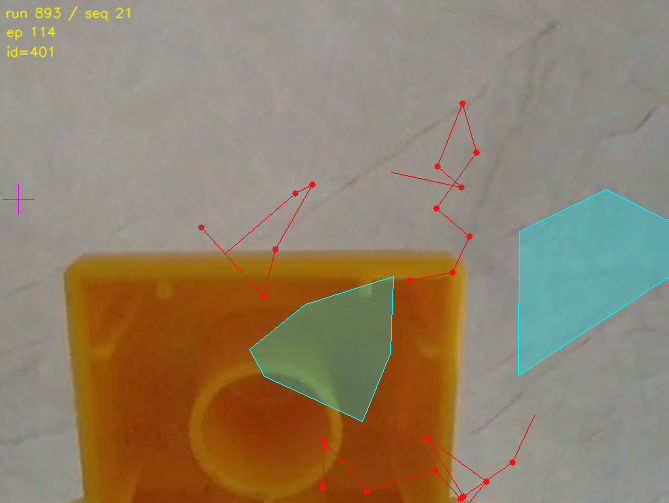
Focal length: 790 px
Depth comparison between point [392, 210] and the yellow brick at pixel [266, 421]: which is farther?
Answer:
Of point [392, 210] and the yellow brick at pixel [266, 421], the one with the larger depth is point [392, 210].
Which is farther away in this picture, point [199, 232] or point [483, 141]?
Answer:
Between point [483, 141] and point [199, 232], the one that lies farther from the camera is point [483, 141].
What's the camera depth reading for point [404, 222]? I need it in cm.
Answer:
Point [404, 222] has a depth from the camera of 26.4 cm.
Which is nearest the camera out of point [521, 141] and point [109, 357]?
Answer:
Of point [521, 141] and point [109, 357], the shallower in depth is point [109, 357].
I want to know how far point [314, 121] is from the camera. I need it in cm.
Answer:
Seen from the camera, point [314, 121] lies at a depth of 24.8 cm.
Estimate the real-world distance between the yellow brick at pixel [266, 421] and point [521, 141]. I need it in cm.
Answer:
Measured point to point, the yellow brick at pixel [266, 421] and point [521, 141] are 23.0 cm apart.
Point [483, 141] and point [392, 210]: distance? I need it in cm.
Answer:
Going straight from point [483, 141] to point [392, 210] covers 4.2 cm.
